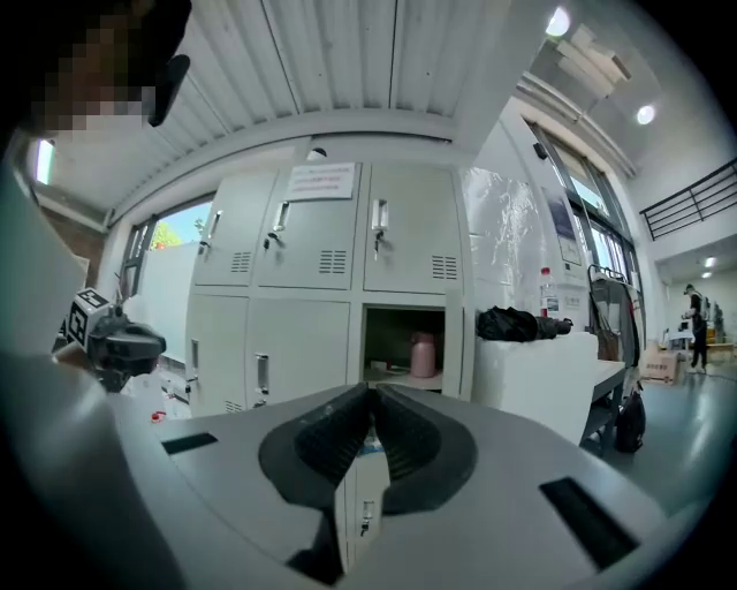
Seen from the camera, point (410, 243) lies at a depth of 46.1 cm.
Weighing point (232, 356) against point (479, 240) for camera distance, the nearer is point (232, 356).
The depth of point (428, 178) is 49.9 cm.
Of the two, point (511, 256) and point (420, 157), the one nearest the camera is point (511, 256).
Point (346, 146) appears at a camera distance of 112.9 cm.
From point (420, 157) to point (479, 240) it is 103.9 cm.
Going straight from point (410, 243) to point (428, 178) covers 26.3 cm.
